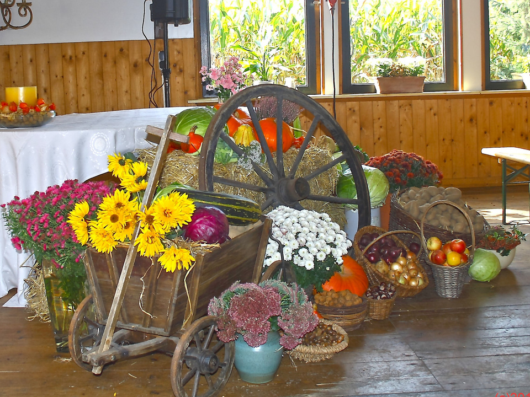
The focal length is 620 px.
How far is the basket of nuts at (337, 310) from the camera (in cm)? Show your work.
Edges: (315, 308), (367, 308)
Real size ≈ 19.9 cm
Size in the image = 367 - 315 = 52 px
Distance from the camera = focal length × real size / size in the image = 620 × 19.9 / 52 = 237.3 cm
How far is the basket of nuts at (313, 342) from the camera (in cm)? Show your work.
Edges: (304, 361), (340, 326)
Real size ≈ 17.5 cm
Size in the image = √((340 - 304)² + (361 - 326)²) = 50 px
Distance from the camera = focal length × real size / size in the image = 620 × 17.5 / 50 = 217.0 cm
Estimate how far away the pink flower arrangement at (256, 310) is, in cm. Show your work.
Edges: (207, 309), (319, 318)
Real size ≈ 34.1 cm
Size in the image = √((319 - 207)² + (318 - 309)²) = 112 px
Distance from the camera = focal length × real size / size in the image = 620 × 34.1 / 112 = 188.8 cm
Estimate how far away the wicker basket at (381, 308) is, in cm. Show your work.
Edges: (367, 301), (394, 301)
Real size ≈ 11.1 cm
Size in the image = 394 - 367 = 27 px
Distance from the camera = focal length × real size / size in the image = 620 × 11.1 / 27 = 254.9 cm
